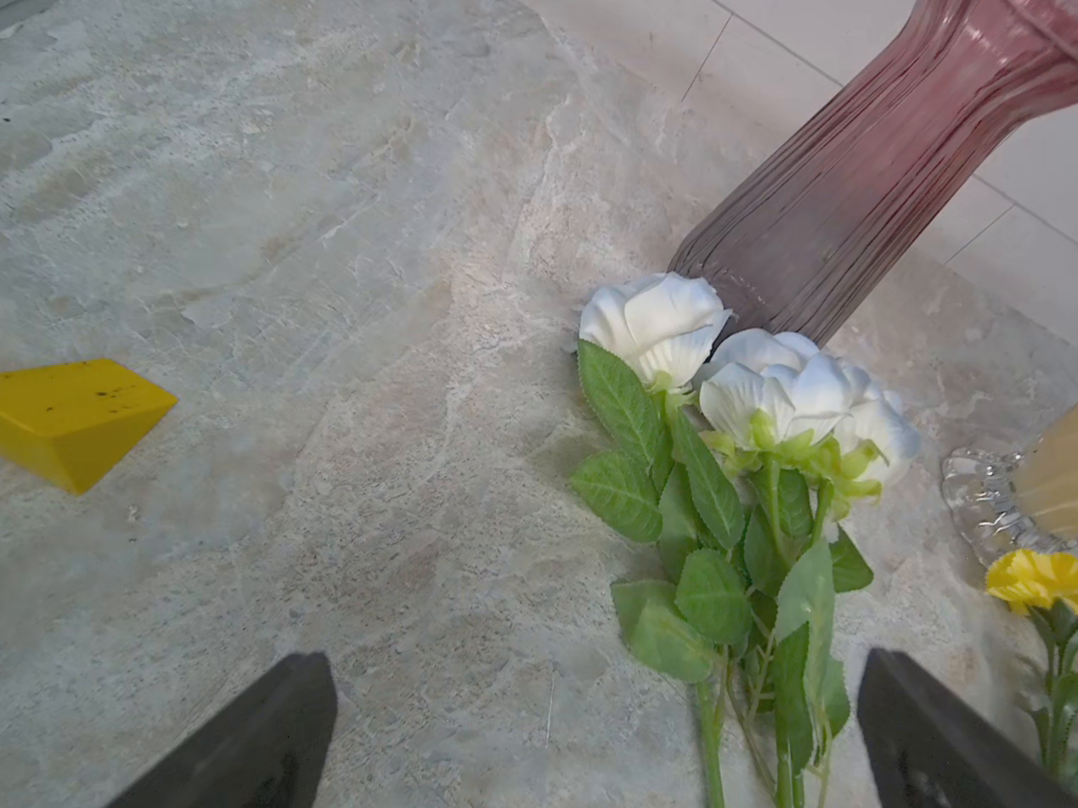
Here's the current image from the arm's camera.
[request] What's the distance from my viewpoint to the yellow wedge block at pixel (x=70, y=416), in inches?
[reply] That's 6.5 in.
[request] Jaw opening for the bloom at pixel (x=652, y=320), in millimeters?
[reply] Maybe 56 mm.
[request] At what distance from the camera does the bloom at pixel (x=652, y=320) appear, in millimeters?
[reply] About 261 mm.
